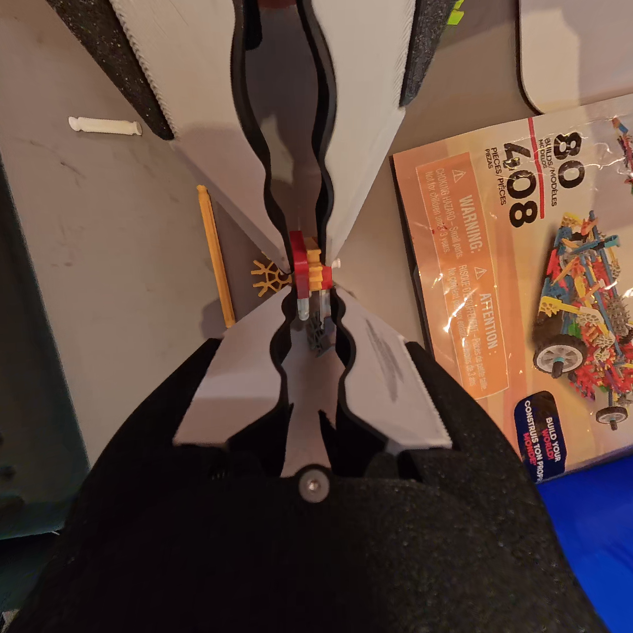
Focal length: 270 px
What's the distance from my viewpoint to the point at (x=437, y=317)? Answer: I'd say 0.166 m.
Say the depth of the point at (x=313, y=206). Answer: It's about 0.161 m away.
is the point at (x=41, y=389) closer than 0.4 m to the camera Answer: Yes.
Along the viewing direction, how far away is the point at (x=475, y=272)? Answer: It's about 0.160 m away.
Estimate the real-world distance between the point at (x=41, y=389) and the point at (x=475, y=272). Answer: They're about 0.263 m apart.
